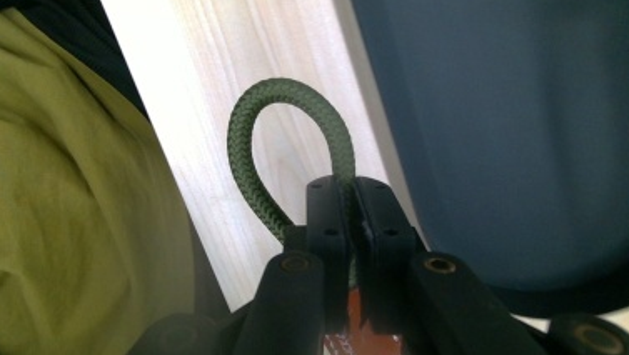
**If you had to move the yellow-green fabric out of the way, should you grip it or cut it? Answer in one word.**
Grip

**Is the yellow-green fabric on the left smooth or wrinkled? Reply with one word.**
Wrinkled

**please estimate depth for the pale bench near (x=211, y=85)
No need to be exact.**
Estimated at 21 cm.

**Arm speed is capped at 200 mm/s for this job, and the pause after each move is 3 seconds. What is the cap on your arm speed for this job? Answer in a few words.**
200 mm/s

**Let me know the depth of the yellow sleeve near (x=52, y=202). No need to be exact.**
The camera is 26 cm from the yellow sleeve near (x=52, y=202).

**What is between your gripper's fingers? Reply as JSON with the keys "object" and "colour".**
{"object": "cord loop", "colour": "dark green"}

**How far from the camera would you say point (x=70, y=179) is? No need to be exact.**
It's 27 cm away.

